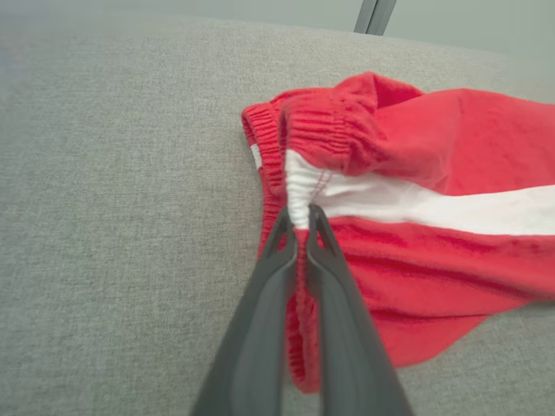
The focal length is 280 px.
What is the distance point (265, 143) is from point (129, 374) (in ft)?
0.410

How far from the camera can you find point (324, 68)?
0.256 meters

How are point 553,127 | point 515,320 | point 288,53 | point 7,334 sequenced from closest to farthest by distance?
point 7,334
point 515,320
point 553,127
point 288,53

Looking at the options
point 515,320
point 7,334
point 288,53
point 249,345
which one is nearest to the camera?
point 249,345

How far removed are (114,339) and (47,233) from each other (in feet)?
0.218

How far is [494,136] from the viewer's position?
0.578 feet

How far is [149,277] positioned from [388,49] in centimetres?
33.2

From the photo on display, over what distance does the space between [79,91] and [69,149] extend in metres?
0.060

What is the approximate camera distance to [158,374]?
0.119m

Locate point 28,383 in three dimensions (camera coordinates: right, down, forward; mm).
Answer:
(-99, 70, 112)

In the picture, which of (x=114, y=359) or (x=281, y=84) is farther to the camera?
(x=281, y=84)

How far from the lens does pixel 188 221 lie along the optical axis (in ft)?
0.507

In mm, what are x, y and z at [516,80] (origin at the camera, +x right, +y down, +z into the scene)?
(283, -151, 308)

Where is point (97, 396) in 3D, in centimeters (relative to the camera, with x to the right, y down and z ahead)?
(-7.1, 7.5, 11.3)

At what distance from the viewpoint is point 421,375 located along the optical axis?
131 millimetres

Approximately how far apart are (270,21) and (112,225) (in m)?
0.582

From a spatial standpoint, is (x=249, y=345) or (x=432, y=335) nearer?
(x=249, y=345)

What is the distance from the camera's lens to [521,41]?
62.9 cm

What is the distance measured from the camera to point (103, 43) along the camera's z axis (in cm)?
24.4

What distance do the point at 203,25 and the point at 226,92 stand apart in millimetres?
124

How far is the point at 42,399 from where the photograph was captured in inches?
4.33

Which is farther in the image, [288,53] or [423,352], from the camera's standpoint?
[288,53]

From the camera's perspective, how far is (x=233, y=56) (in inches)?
9.88
